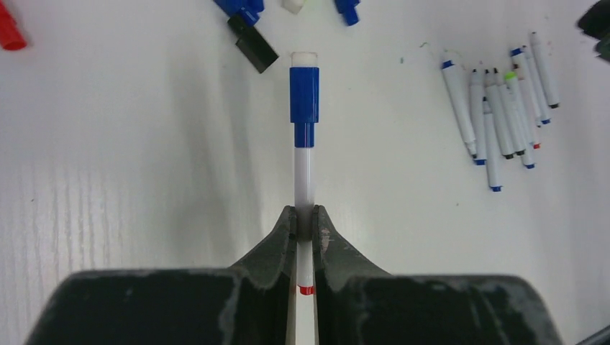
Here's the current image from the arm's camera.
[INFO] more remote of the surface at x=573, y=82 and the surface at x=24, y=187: The surface at x=573, y=82.
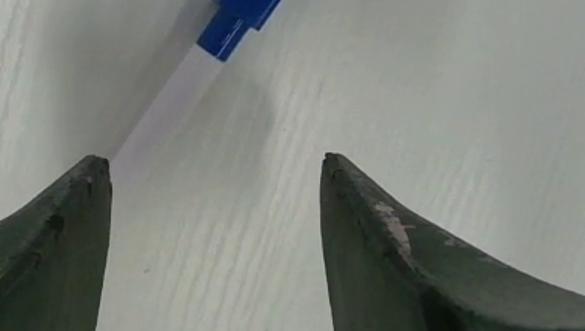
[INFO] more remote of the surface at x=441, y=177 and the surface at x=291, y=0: The surface at x=441, y=177.
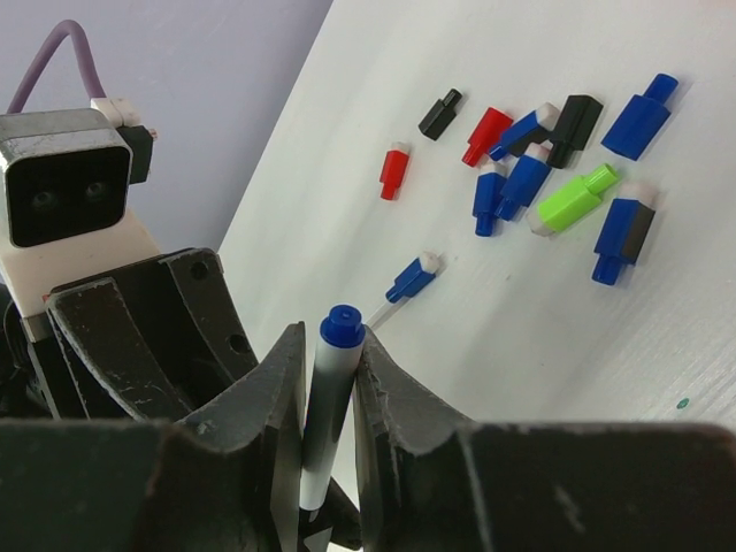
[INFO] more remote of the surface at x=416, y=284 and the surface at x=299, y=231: The surface at x=299, y=231.
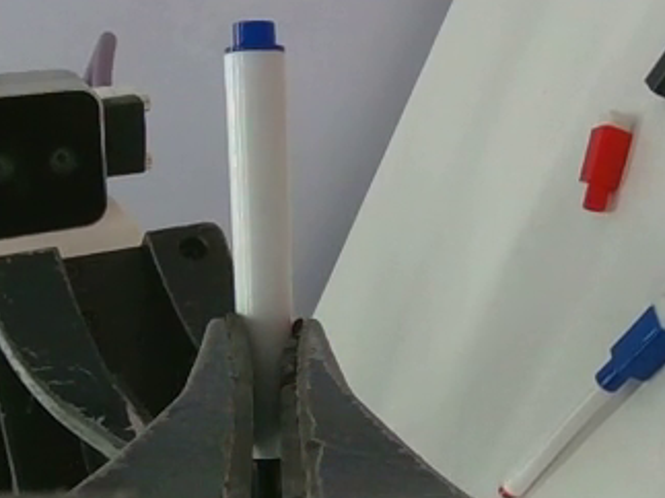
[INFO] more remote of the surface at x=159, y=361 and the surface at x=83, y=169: The surface at x=83, y=169.
